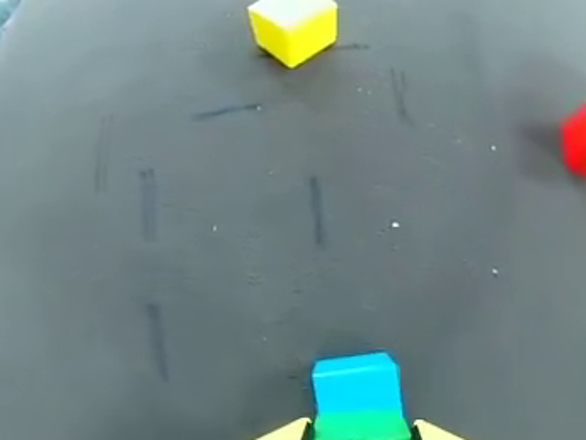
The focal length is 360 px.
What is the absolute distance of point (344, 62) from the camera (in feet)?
0.588

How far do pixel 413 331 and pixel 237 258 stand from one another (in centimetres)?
8.5

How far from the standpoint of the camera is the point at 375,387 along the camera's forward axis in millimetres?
114

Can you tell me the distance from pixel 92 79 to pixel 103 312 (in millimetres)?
148

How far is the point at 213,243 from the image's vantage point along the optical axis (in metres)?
0.163

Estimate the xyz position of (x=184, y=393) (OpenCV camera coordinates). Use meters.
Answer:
(-0.054, 0.077, 0.149)

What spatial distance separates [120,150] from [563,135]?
24.6 centimetres

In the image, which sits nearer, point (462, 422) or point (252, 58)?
point (462, 422)

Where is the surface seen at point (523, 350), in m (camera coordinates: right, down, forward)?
(0.109, 0.059, 0.136)

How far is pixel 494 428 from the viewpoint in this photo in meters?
0.129

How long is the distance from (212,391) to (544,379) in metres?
0.163

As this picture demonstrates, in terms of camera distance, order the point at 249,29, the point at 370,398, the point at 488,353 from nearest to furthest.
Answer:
the point at 370,398 < the point at 488,353 < the point at 249,29

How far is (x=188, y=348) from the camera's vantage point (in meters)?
0.153

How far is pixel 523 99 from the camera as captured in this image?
166 millimetres

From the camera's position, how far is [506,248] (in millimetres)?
149

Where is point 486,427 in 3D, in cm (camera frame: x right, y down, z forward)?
(8.9, 9.6, 12.9)

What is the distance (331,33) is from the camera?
0.569ft

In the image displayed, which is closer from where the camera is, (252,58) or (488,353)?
(488,353)

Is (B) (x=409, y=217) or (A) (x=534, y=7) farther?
(A) (x=534, y=7)

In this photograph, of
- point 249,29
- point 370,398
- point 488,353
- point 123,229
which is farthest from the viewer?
point 249,29

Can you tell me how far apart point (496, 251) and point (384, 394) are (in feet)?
0.289

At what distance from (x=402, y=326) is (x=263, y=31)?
160 mm

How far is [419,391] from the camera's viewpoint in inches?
5.43
